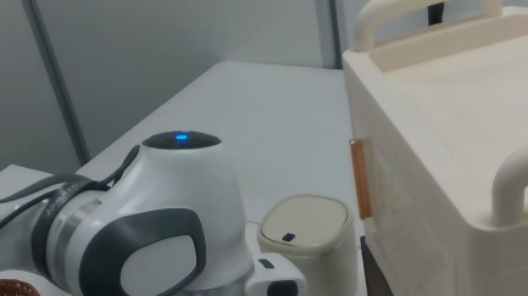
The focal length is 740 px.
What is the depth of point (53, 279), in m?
0.64
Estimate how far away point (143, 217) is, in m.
0.59
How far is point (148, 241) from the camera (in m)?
0.58
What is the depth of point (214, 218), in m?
0.63
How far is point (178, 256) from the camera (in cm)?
59.9
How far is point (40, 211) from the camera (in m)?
0.65
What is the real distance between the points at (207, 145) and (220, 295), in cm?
13.5
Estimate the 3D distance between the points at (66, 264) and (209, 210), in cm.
12.7
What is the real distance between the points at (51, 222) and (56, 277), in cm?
4.6
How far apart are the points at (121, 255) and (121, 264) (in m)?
0.008
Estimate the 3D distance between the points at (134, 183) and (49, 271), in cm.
10.8
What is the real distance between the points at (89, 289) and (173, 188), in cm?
10.7
